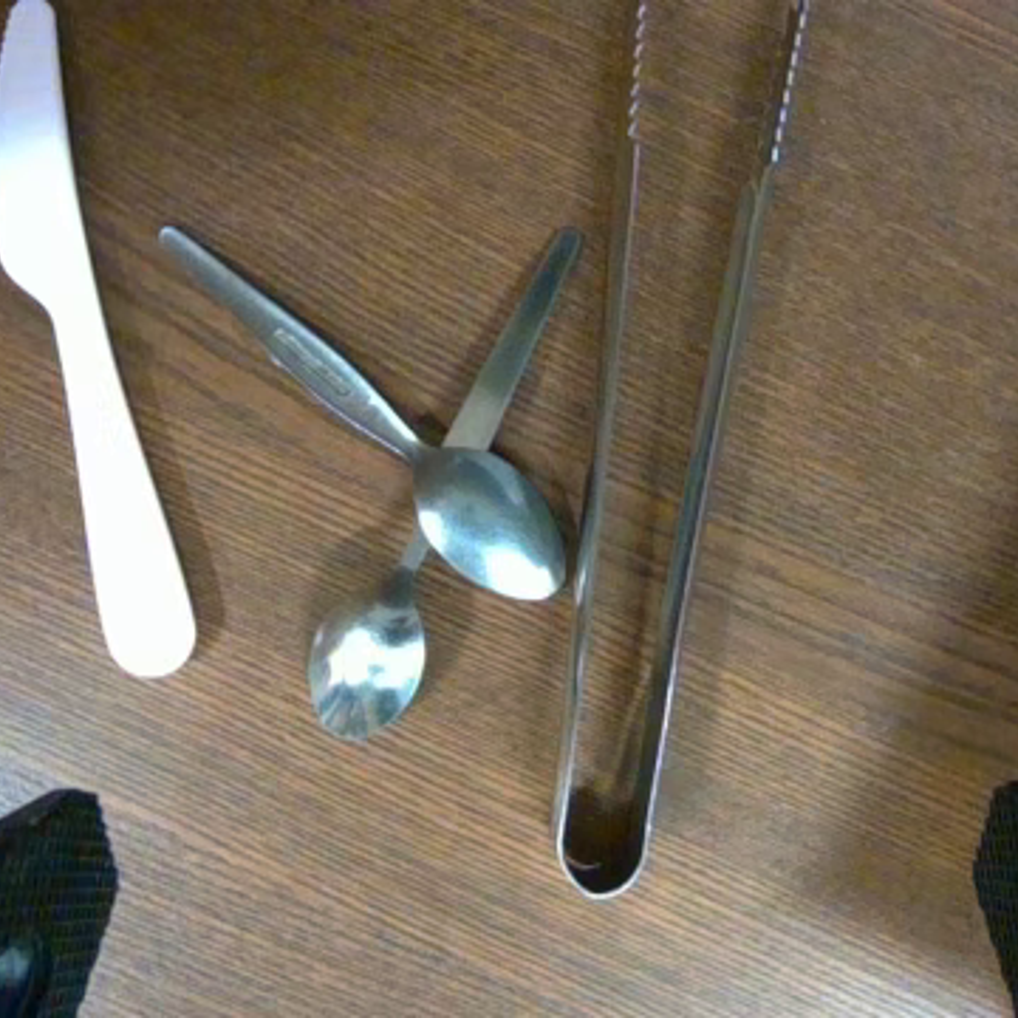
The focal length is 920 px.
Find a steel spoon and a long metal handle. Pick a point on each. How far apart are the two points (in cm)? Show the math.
Steel spoon: at (482, 510), depth ≈ 22.1 cm
Long metal handle: at (301, 352), depth ≈ 23.0 cm
Offset in the image plane ≈ 6.1 cm
Depth offset = 23.0 − 22.1 = 0.9 cm
Distance = √(offset in the image plane² + depth offset²) = √(6.1² + 0.9²) = 6.2 cm
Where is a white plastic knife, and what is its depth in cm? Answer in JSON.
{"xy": [43, 250], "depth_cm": 22.7}
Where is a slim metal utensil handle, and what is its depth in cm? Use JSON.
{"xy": [609, 875], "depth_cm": 23.1}
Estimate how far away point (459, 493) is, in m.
0.22
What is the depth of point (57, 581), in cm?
22.8
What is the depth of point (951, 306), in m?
0.24
